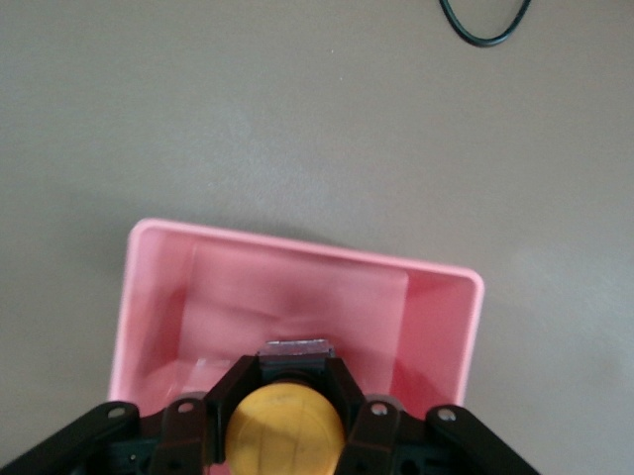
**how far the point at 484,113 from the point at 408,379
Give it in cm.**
approximately 16.3 centimeters

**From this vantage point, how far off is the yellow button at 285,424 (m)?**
approximately 0.121 meters

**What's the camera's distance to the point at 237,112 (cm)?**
approximately 21.6 centimeters

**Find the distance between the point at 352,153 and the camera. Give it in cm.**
approximately 22.4 centimeters

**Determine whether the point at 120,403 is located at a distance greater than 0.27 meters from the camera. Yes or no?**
no

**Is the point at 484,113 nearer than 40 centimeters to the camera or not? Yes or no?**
yes

